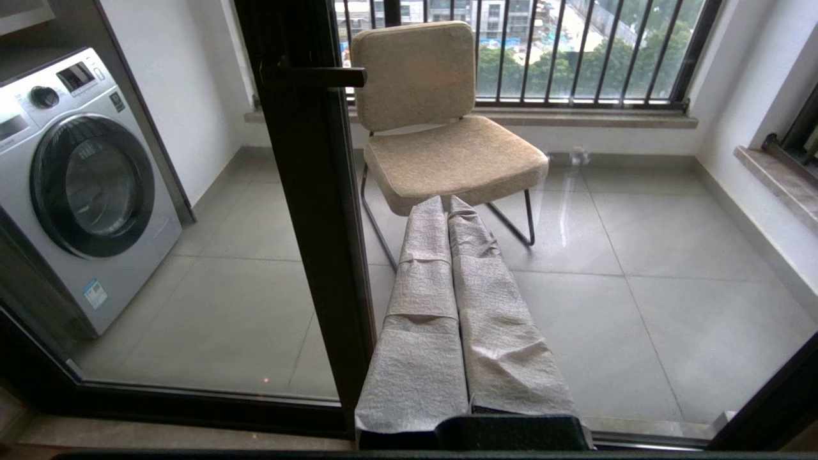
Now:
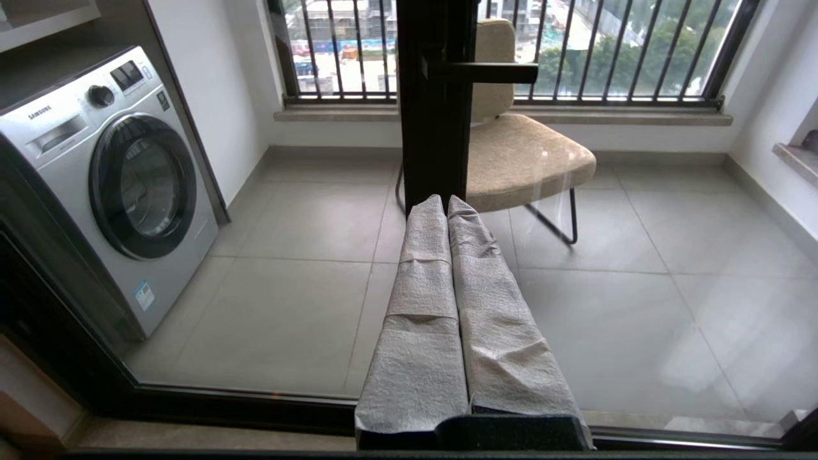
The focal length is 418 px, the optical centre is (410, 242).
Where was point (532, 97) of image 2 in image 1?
[499, 99]
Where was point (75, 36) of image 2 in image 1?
[27, 37]
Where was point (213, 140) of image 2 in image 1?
[176, 141]
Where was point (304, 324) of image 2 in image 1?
[257, 323]
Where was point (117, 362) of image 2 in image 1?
[58, 360]
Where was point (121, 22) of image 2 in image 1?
[75, 23]
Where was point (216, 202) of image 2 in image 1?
[179, 203]
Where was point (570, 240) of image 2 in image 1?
[528, 241]
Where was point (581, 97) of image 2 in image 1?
[548, 99]
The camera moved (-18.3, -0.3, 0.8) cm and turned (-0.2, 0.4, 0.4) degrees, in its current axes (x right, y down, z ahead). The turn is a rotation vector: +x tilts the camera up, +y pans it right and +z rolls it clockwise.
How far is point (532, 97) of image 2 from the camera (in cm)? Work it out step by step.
Match in image 1: (499, 99)
Lens distortion: small
With the camera's turn undone = (499, 99) rotated by (0.2, -0.4, -0.4) degrees = (495, 97)
Parallax in x = 495 - 532 = -37 px
Pixels from centre = 495 - 410 = 85 px
Depth = (focal length * move right - pixels from centre * move ahead) / parallax = (418 * (-18.3) - 85 * 0.8) / (-37) = (-7649.4 - 68) / (-37) = -7717.4 / (-37) = 208.6 cm
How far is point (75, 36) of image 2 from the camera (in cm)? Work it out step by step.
Match in image 1: (27, 37)
Lens distortion: small
With the camera's turn undone = (27, 37) rotated by (0.2, -0.4, -0.4) degrees = (19, 37)
Parallax in x = 19 - 75 = -56 px
Pixels from centre = 19 - 410 = -391 px
Depth = (focal length * move right - pixels from centre * move ahead) / parallax = (418 * (-18.3) - (-391) * 0.8) / (-56) = (-7649.4 - (-312.8)) / (-56) = -7336.6 / (-56) = 131.0 cm
